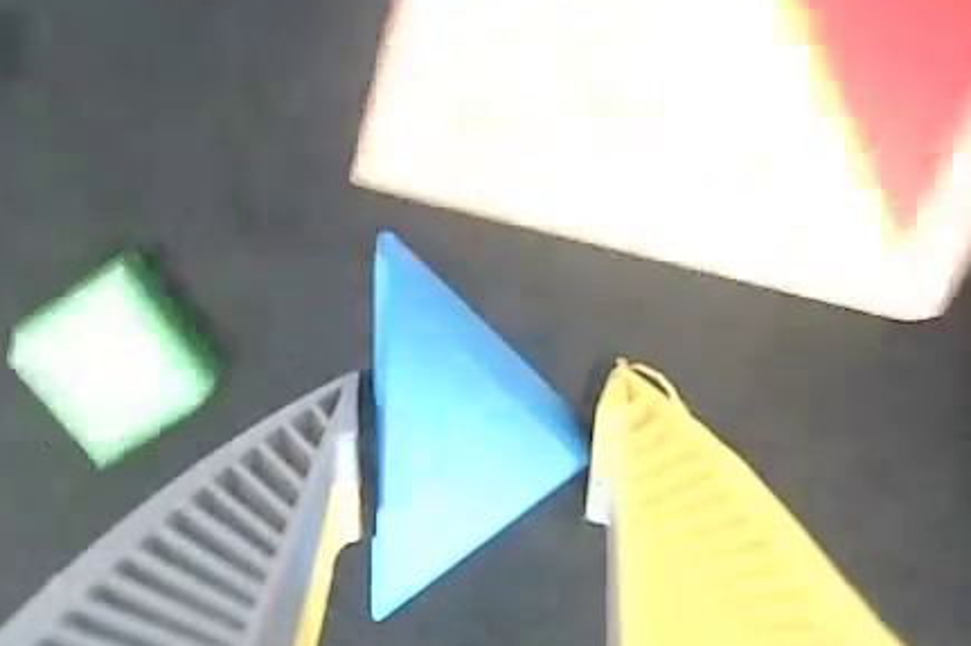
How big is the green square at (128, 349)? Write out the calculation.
Actual size: about 4.3 cm
Edges: (47, 408), (194, 303)
Apparent size = sqrt((194 - 47)^2 + (408 - 303)^2) = 181 px
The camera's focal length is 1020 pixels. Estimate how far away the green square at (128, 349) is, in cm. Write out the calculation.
Depth = focal length * actual size / apparent size = 1020 * 4.3 / 181 = 24.2 cm
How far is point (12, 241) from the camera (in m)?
0.23
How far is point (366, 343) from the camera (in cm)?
23.3
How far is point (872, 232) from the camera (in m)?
0.20
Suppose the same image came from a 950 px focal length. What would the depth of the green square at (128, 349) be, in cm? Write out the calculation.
Depth = focal length * actual size / apparent size = 950 * 4.3 / 181 = 22.6 cm
